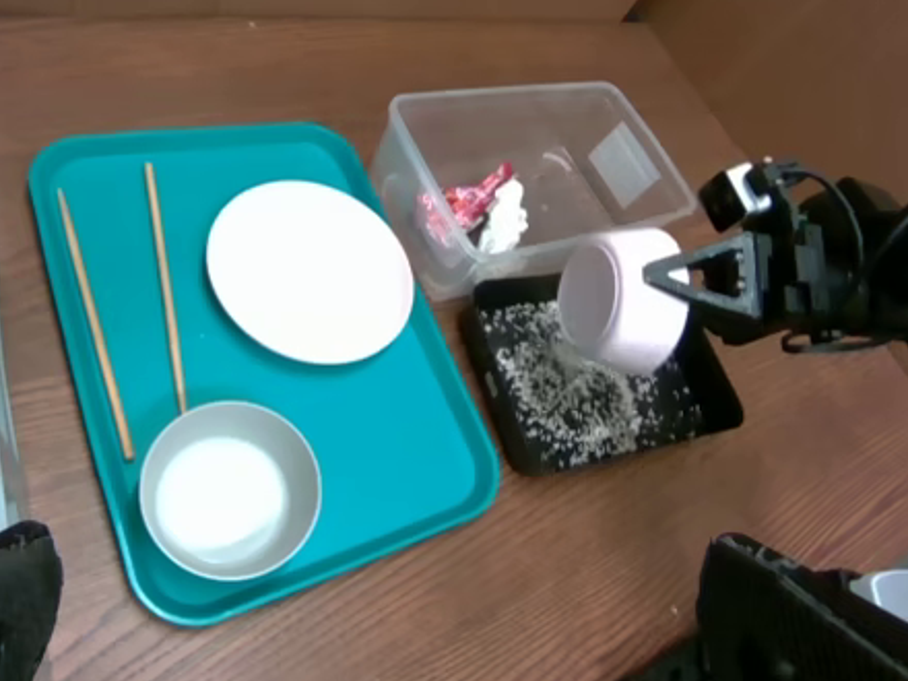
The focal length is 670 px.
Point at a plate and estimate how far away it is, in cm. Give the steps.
Location: (308, 269)
Endpoints: (235, 198), (385, 348)
Size in pixels = sqrt((385 - 235)**2 + (348 - 198)**2) = 212 px
Real size ~ 18.4 cm
Depth = focal length * real size / size in pixels = 670 * 18.4 / 212 = 58.2 cm
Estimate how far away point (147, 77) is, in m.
0.65
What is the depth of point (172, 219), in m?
0.58
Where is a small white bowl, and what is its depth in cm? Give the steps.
Location: (230, 471)
Endpoints: (166, 427), (293, 554)
Size in pixels = sqrt((293 - 166)**2 + (554 - 427)**2) = 180 px
Real size ~ 12.2 cm
Depth = focal length * real size / size in pixels = 670 * 12.2 / 180 = 45.4 cm
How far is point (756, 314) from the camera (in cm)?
45.7
